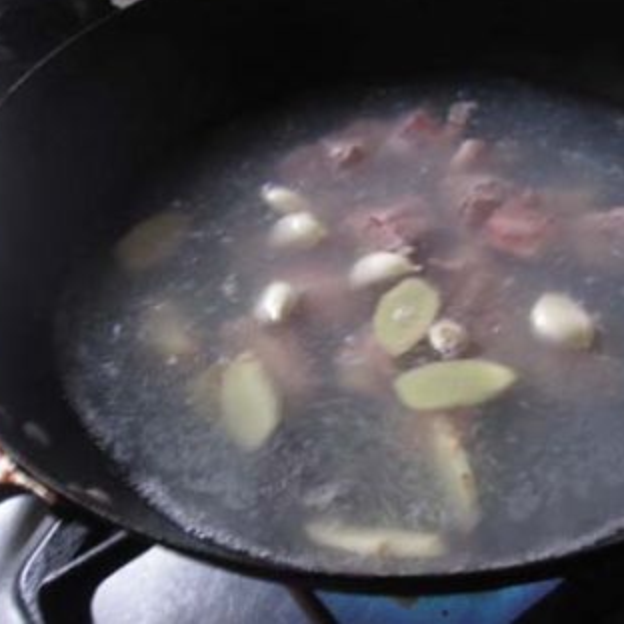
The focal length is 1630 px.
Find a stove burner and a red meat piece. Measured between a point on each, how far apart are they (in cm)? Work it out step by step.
Stove burner: at (15, 43), depth ≈ 73.8 cm
Red meat piece: at (519, 227), depth ≈ 64.2 cm
Offset across the image ≈ 23.8 cm
Depth offset = 73.8 - 64.2 = 9.6 cm
Distance = sqrt(offset across the image^2 + depth offset^2) = sqrt(23.8^2 + 9.6^2) = 25.7 cm
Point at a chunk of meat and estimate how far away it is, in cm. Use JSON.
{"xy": [391, 227], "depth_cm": 64.4}
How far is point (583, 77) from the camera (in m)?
0.71
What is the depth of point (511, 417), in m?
0.57
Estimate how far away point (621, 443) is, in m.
0.56
